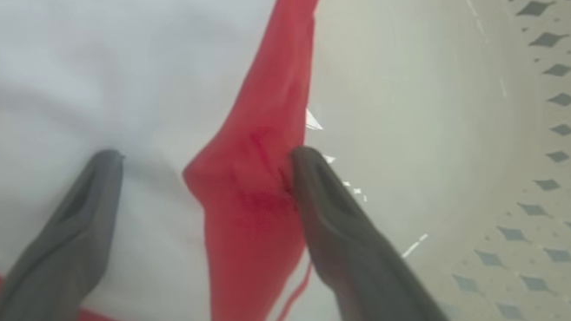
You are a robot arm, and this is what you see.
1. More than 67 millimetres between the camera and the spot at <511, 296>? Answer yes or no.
yes
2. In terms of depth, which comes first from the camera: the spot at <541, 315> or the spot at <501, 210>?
spot at <541, 315>
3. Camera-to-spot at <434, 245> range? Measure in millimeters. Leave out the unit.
149
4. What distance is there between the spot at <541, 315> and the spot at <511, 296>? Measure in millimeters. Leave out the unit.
9
